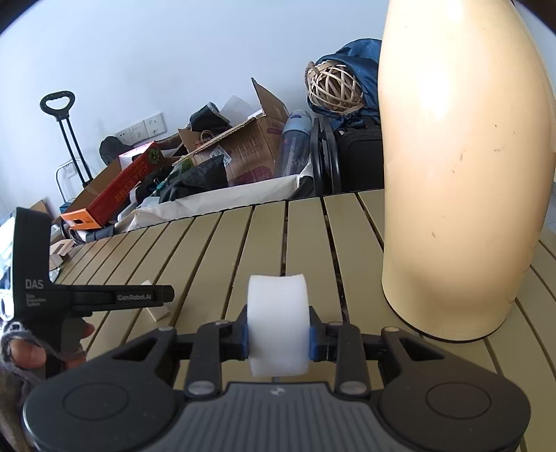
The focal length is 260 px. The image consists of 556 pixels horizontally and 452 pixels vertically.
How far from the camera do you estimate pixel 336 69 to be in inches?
25.14

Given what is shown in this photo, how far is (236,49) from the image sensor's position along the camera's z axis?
720 millimetres

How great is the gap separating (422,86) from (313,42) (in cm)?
87.4

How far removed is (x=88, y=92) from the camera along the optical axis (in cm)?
76.6

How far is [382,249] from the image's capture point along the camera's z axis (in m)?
0.288

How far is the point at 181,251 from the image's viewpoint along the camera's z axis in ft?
1.255

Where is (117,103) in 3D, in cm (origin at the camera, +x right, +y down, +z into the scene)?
(-70.2, -63.5, 82.1)

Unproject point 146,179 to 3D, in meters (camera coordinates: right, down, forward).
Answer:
(-0.350, -0.187, 0.600)

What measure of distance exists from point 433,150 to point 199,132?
780mm

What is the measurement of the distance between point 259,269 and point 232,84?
821 mm

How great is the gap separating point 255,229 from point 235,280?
4.44 inches

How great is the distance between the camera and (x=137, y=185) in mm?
669

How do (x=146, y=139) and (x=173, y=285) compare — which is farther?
(x=146, y=139)

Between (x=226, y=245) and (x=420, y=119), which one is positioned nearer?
(x=420, y=119)

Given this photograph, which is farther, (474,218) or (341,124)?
(341,124)

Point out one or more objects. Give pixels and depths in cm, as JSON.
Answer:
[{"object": "cream trash bin", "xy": [466, 167], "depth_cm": 10.5}, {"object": "paper", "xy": [158, 313], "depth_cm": 26.3}]

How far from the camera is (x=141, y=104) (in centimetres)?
83.7

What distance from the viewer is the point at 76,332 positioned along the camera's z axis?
0.158 metres
